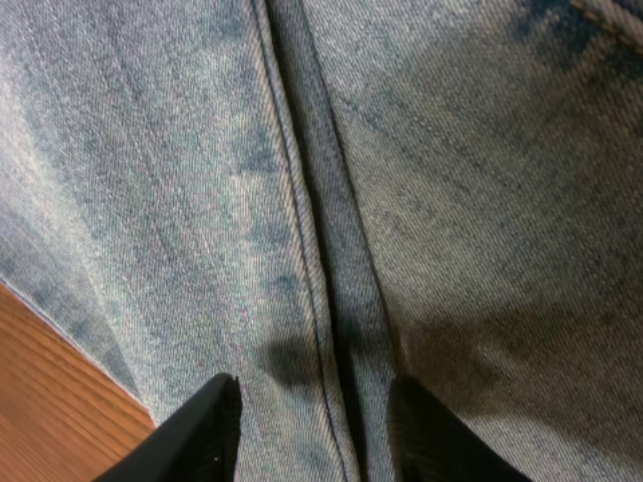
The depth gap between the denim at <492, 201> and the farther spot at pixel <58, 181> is 30mm.
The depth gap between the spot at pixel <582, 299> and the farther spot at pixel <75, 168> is 26mm.
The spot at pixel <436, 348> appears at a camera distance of 95mm.
